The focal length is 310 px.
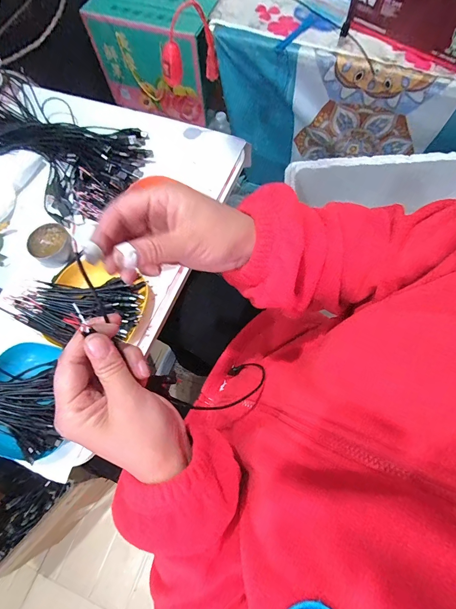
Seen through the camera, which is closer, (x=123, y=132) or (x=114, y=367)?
(x=114, y=367)

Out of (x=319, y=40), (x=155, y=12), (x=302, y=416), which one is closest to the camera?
(x=302, y=416)

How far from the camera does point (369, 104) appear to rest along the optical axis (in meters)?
0.676

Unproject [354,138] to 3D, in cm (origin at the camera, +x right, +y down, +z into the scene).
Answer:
(30.9, -39.9, 77.2)

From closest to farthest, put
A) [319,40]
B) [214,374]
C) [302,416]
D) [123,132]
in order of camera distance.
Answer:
[302,416] → [214,374] → [123,132] → [319,40]

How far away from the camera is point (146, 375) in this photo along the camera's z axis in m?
0.239

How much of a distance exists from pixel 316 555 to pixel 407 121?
2.678 feet

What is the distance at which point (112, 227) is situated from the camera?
0.792ft

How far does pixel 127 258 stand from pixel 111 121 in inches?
20.13

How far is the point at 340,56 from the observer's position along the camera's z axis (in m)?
0.622

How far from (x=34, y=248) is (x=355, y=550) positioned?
541 mm

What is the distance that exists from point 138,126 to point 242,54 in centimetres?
29.0

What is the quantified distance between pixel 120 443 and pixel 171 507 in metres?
0.060

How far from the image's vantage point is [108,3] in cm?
83.0

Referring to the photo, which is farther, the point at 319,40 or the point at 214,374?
the point at 319,40

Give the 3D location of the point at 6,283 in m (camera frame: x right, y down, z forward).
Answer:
(-0.348, -0.030, 0.489)

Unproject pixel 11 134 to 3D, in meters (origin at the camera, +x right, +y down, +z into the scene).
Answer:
(-0.398, -0.307, 0.594)

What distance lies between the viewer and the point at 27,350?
0.416 m

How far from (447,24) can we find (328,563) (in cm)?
79.5

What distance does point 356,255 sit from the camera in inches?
12.17

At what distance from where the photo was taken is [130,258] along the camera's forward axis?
0.227 meters

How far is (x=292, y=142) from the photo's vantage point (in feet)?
2.758

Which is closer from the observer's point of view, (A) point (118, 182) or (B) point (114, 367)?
(B) point (114, 367)
